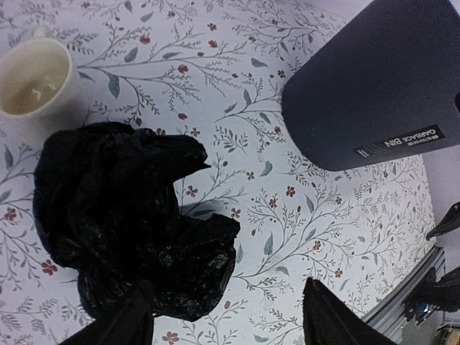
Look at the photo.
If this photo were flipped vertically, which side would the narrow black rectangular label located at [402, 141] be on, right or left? right
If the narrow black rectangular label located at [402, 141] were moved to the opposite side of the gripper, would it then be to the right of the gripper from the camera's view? no
